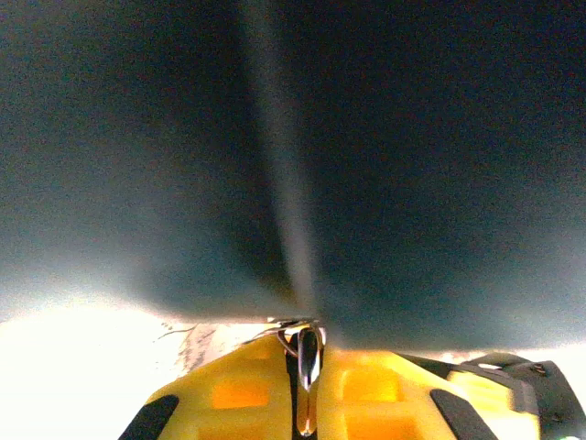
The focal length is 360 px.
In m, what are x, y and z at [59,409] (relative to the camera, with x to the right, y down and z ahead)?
(-0.063, 0.050, 0.094)

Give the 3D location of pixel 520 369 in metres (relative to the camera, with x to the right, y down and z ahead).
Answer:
(0.137, 0.091, 0.215)

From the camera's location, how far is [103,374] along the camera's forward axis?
11.0cm

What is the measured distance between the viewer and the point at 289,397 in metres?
0.063

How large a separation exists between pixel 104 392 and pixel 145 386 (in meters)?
0.022

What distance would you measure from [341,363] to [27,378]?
0.076m

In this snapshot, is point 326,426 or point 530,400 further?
point 530,400

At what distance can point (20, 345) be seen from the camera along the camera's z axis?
0.083 metres

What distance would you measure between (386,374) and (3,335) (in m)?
0.084

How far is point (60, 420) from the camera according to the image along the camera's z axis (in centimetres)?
9.5

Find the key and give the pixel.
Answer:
(308, 362)

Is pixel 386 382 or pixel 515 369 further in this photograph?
pixel 515 369

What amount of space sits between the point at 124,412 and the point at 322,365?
0.087 metres

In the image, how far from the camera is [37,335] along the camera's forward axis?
3.43 inches

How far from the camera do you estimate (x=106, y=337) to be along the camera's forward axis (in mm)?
110

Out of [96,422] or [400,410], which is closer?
[400,410]

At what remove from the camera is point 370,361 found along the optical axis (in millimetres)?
74

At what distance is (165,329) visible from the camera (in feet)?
0.461
